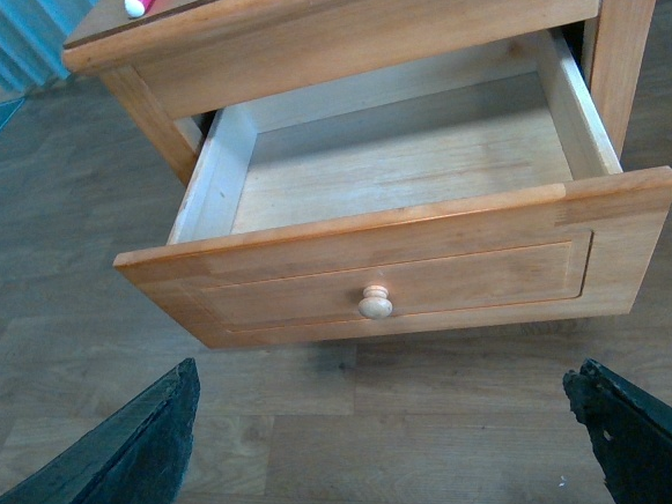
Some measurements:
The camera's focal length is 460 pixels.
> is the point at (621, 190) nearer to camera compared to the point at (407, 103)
Yes.
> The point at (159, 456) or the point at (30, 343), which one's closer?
point at (159, 456)
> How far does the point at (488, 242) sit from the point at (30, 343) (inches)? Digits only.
39.6
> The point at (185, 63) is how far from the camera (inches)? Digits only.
15.6
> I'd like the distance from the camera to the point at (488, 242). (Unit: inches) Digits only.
11.4
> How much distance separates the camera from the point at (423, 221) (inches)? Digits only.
11.0
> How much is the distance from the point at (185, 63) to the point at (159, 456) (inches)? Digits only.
15.1
